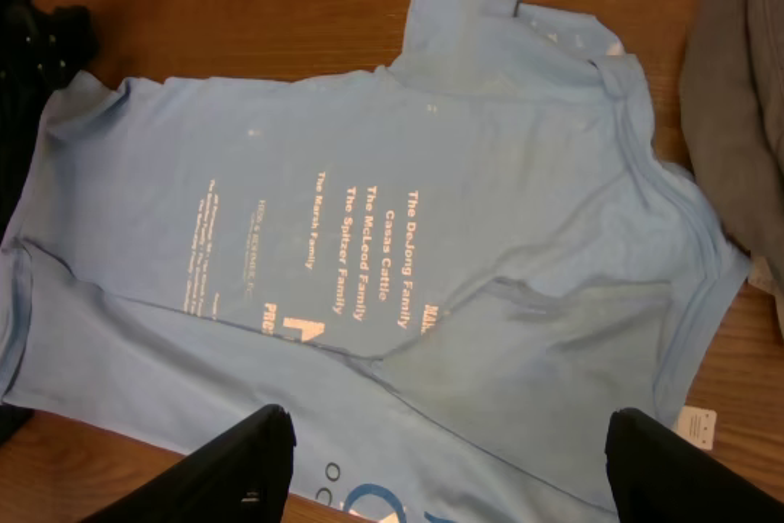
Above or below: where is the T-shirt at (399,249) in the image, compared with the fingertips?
In the image, the T-shirt at (399,249) is above the fingertips.
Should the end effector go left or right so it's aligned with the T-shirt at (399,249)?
That's left.
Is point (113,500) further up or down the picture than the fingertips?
Point (113,500) is further down in the picture.
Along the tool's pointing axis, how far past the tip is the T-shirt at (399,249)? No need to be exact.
I'd say 0.29 m.
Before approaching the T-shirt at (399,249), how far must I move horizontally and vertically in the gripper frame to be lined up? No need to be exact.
It's 0.04 m to the left and 0.08 m down in the gripper's frame.
